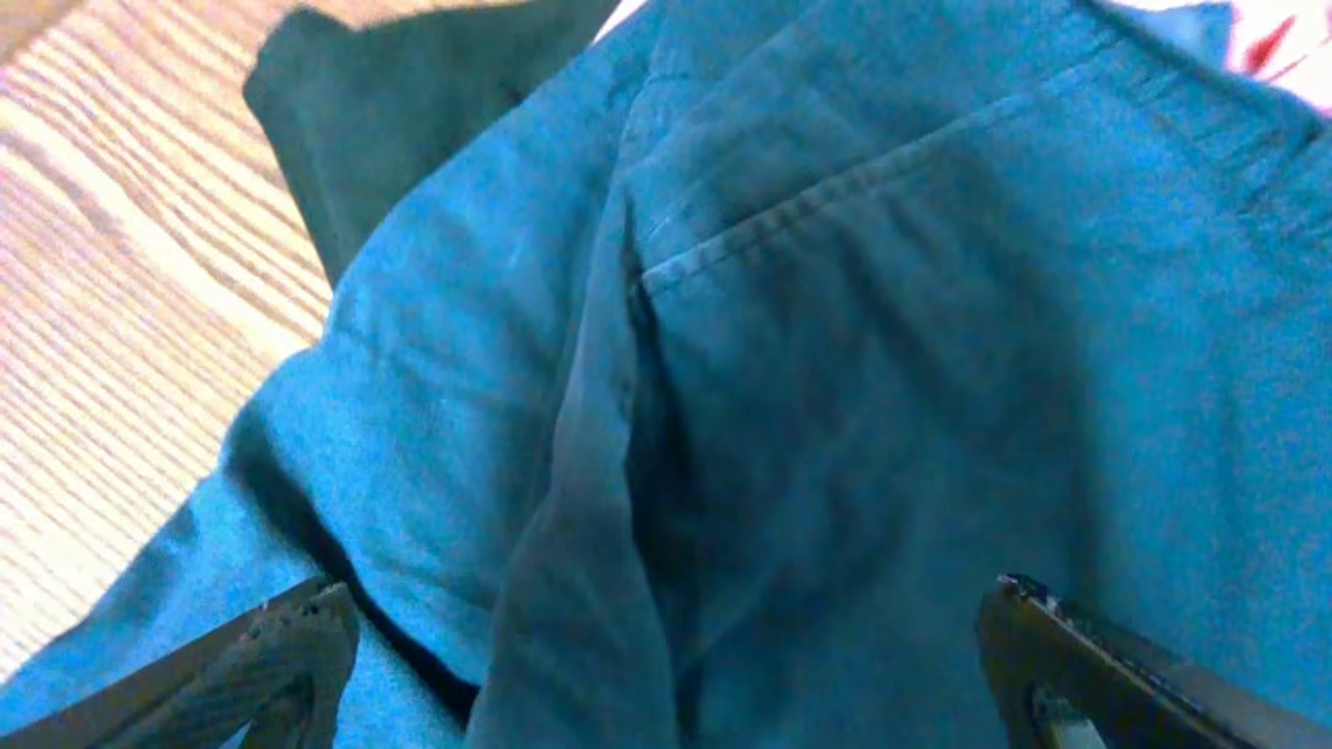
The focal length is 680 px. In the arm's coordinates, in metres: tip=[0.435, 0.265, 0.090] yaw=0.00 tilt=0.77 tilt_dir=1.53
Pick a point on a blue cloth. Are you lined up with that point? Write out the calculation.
Blue cloth: at (829, 331)
Where the gripper would land if lowered straight down: (653, 605)
Error right in the picture ≈ 0.047 m
Error up in the picture ≈ 0.072 m
Picture right, in the arm's axes = (cos(yaw), sin(yaw)) = (cos(0.00), sin(0.00)) = (1.000, 0.000)
Picture up, in the arm's axes = (-sin(yaw), cos(yaw)) = (0.000, 1.000)
Move = error right × picture right + error up × picture up = 0.047 × (1.000, 0.000) + 0.072 × (0.000, 1.000) = (0.047, 0.072) m
New position = tip + move = (0.435, 0.265) + (0.047, 0.072) = (0.482, 0.337) m
Distance to move = √(0.047² + 0.072²) = 0.086 m
Lined up (within 0.02 m)? 0.086 ≥ 0.02, so no
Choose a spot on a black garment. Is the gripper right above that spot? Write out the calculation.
Black garment: at (377, 96)
Where the gripper would land if lowered straight down: (653, 605)
Error right in the picture ≈ -0.095 m
Error up in the picture ≈ 0.161 m
Picture right, in the arm's axes = (cos(yaw), sin(yaw)) = (cos(0.00), sin(0.00)) = (1.000, 0.000)
Picture up, in the arm's axes = (-sin(yaw), cos(yaw)) = (0.000, 1.000)
Move = error right × picture right + error up × picture up = -0.095 × (1.000, 0.000) + 0.161 × (0.000, 1.000) = (-0.095, 0.161) m
New position = tip + move = (0.435, 0.265) + (-0.095, 0.161) = (0.340, 0.426) m
Distance to move = √((-0.095)² + 0.161²) = 0.187 m
Lined up (within 0.02 m)? 0.187 ≥ 0.02, so no
